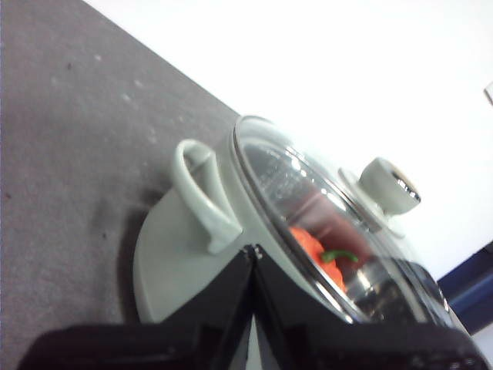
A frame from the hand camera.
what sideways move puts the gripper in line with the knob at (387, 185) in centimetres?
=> 10.0 right
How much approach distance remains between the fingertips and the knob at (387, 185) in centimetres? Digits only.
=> 12.7
